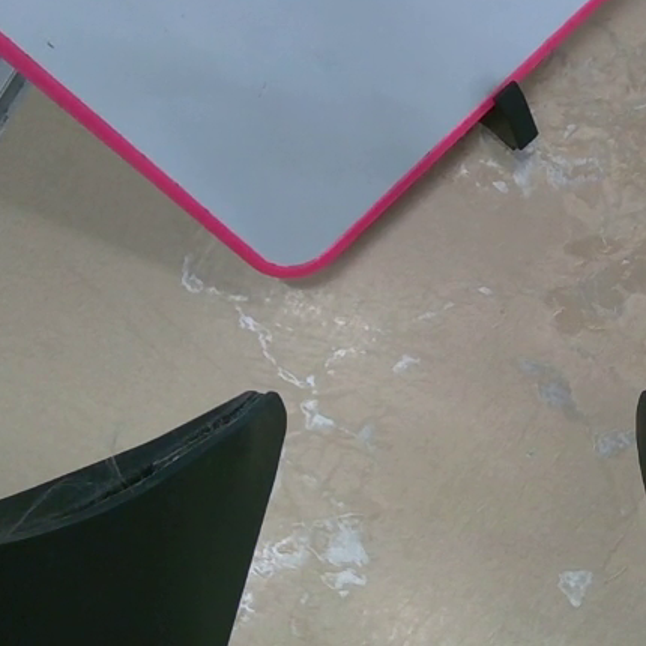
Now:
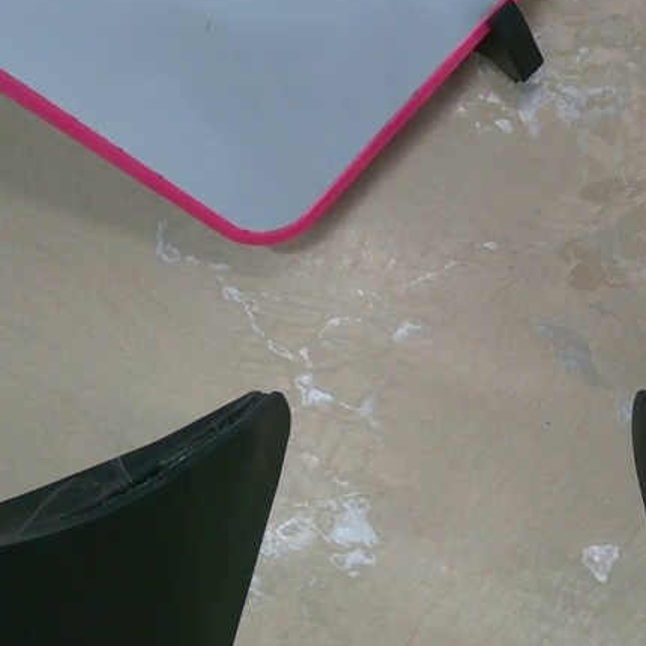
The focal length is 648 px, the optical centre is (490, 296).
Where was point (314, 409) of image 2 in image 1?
[316, 433]
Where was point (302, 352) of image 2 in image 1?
[309, 379]
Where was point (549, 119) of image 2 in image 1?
[539, 183]
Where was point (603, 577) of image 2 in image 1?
[577, 602]
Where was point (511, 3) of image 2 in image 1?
[514, 83]
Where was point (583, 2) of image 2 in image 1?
[572, 87]
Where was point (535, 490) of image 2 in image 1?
[517, 516]
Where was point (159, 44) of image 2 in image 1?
[223, 98]
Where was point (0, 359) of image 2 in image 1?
[22, 375]
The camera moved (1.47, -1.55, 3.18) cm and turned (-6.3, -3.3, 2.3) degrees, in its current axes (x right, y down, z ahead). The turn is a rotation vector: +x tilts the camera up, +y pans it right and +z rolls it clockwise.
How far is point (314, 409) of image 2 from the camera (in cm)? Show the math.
In image 1: (316, 433)
Lens distortion: small
Without the rotation = (316, 433) rotated by (6.3, 3.3, -2.3) degrees = (362, 365)
Shift in x = 362 - 314 = 48 px
Pixels from centre = 362 - 490 = -128 px
Depth = (focal length * move right - pixels from centre * move ahead) / shift = (648 * 1.47 - (-128) * 3.18) / 48 = (952.56 - (-407.04)) / 48 = 1359.6 / 48 = 28.3 cm
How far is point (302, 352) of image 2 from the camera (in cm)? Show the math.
In image 1: (309, 379)
Lens distortion: small
Without the rotation = (309, 379) rotated by (6.3, 3.3, -2.3) degrees = (352, 313)
Shift in x = 352 - 302 = 50 px
Pixels from centre = 352 - 490 = -138 px
Depth = (focal length * move right - pixels from centre * move ahead) / shift = (648 * 1.47 - (-138) * 3.18) / 50 = (952.56 - (-438.84)) / 50 = 1391.4 / 50 = 27.8 cm
